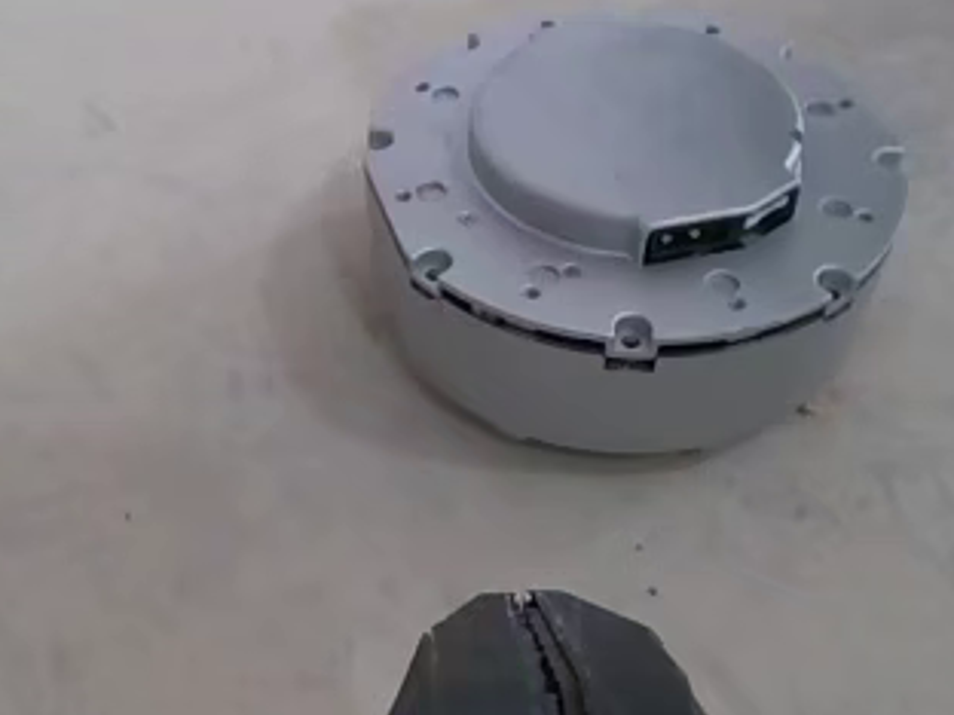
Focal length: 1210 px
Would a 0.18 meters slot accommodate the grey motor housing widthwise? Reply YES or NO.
YES
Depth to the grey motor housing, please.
0.196 meters
